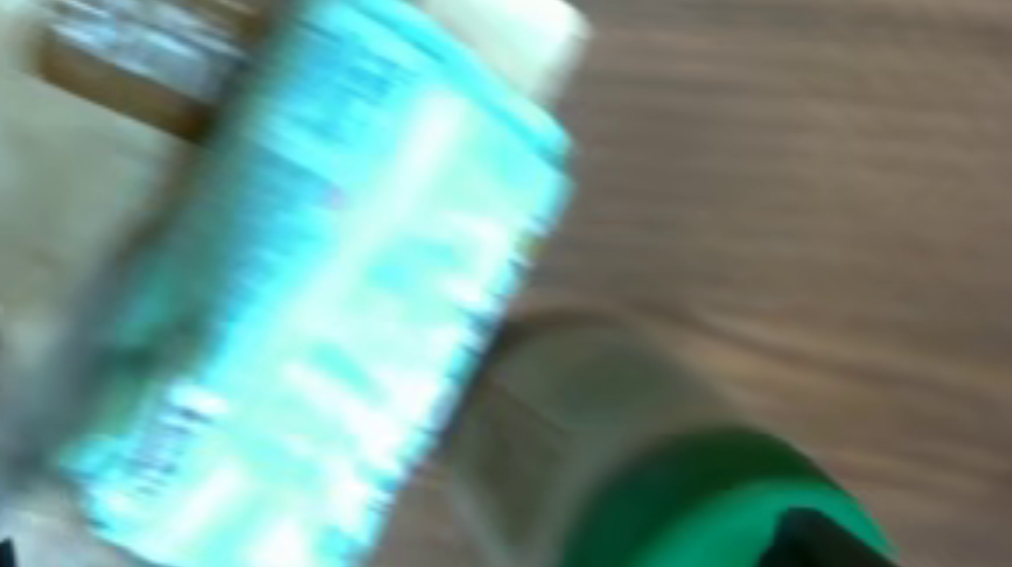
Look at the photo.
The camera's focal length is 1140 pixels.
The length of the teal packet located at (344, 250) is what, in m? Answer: The real-world length of the teal packet located at (344, 250) comes to approximately 0.117 m.
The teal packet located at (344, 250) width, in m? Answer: The true width of the teal packet located at (344, 250) is 0.068 m.
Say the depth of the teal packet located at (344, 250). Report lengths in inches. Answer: The distance between the lens and the teal packet located at (344, 250) is 8.7 in.
